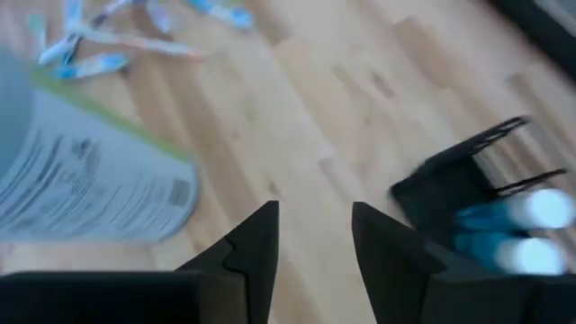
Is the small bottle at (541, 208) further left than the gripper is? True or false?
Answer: false
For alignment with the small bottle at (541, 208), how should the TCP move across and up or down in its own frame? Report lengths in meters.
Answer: right 0.135 meters, down 0.027 meters
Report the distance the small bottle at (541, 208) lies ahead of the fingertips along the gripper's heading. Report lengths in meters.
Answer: about 0.051 meters
